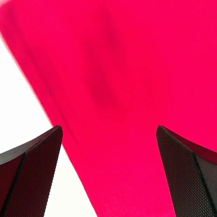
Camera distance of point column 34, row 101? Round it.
22 centimetres.

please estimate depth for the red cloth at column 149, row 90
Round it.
20 centimetres.

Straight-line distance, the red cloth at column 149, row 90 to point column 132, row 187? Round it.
12 centimetres.

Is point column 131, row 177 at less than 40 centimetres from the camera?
Yes.

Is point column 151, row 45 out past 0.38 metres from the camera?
No.

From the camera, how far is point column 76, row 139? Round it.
22 centimetres.

